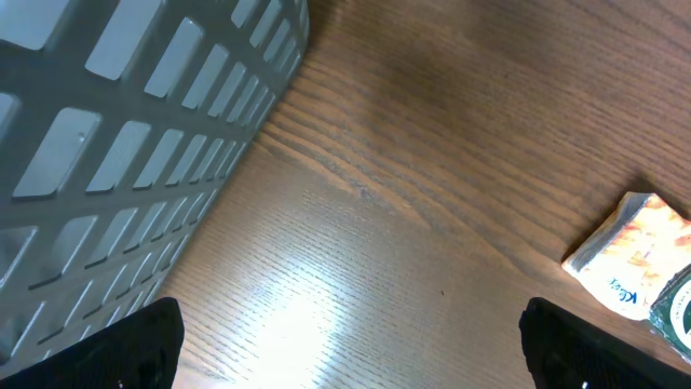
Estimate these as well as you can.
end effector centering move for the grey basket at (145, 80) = 5.9 centimeters to the left, 5.7 centimeters up
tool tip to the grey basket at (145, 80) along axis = 3.6 centimeters
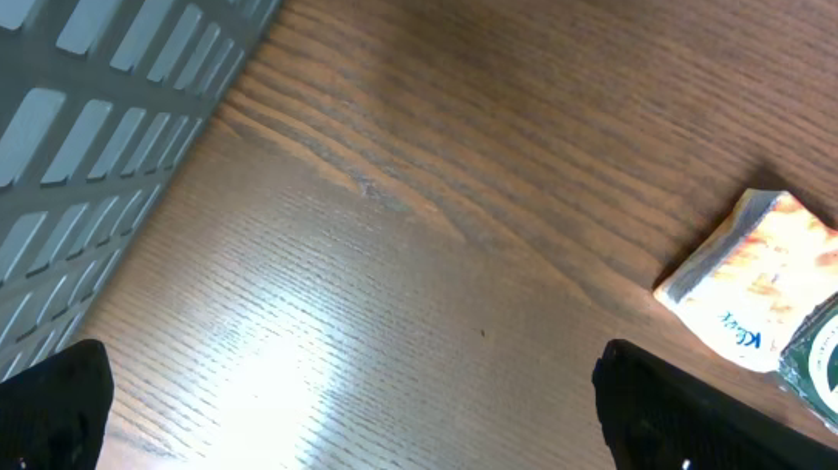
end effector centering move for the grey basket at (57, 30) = 6.7 centimeters to the left, 5.6 centimeters up
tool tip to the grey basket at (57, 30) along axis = 4.9 centimeters
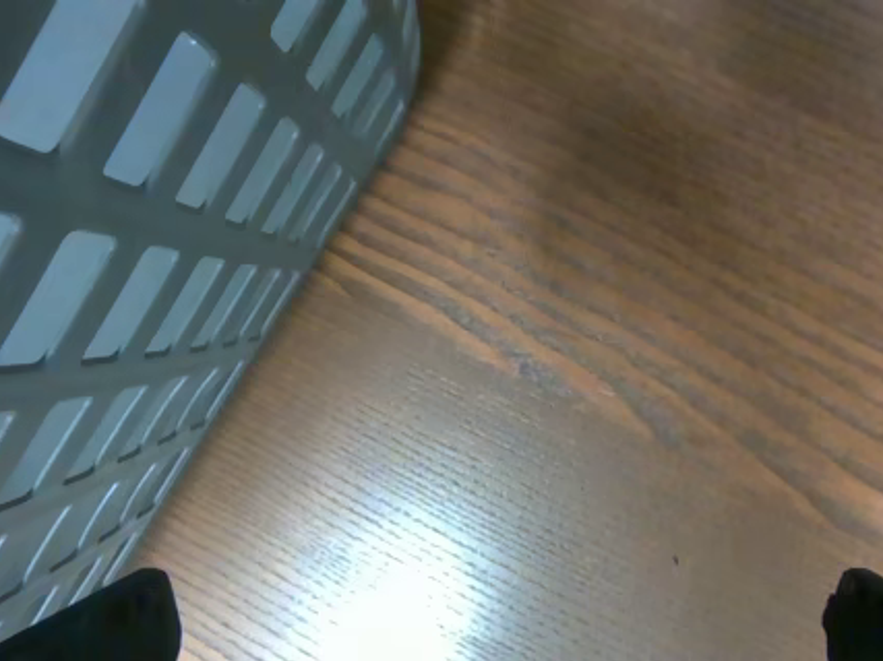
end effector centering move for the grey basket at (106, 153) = 6.6 centimeters to the left, 5.6 centimeters up
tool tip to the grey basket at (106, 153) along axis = 4.9 centimeters
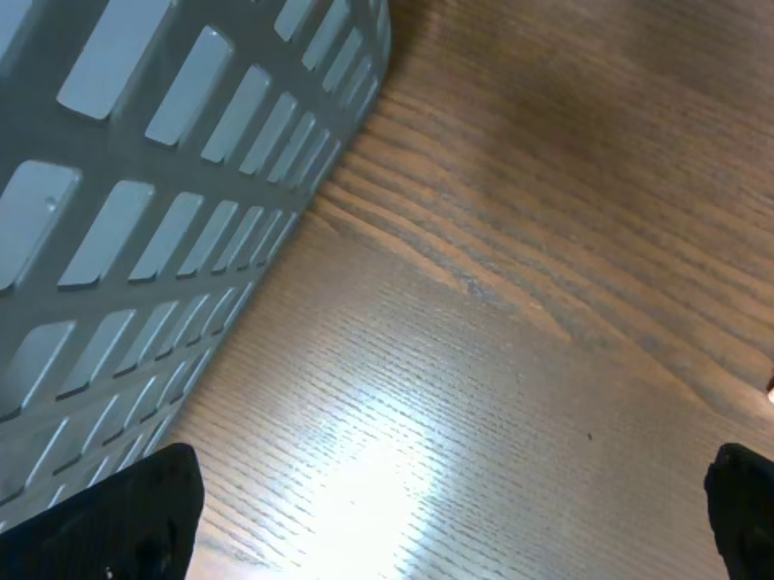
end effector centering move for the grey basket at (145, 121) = 5.9 centimeters to the left, 5.7 centimeters up
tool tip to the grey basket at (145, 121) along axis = 3.7 centimeters
